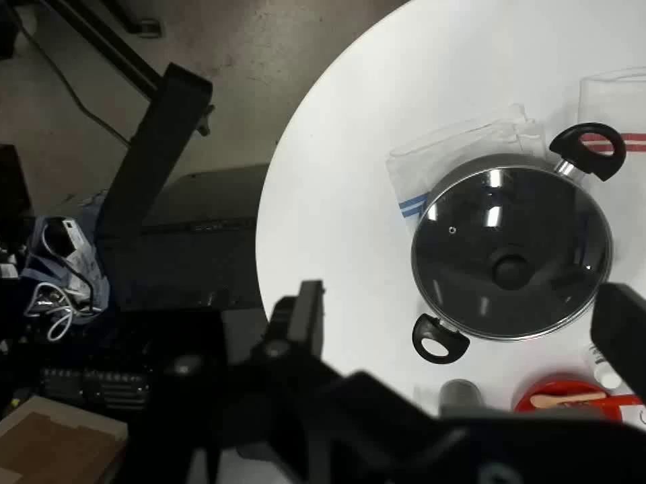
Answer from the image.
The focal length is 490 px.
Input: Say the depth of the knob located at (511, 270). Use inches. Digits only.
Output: 22.7
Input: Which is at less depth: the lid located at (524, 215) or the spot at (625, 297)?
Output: spot at (625, 297)
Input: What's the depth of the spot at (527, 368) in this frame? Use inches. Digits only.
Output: 32.2
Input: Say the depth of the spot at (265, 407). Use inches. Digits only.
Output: 4.5
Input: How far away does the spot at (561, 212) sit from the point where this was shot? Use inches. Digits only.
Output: 23.0
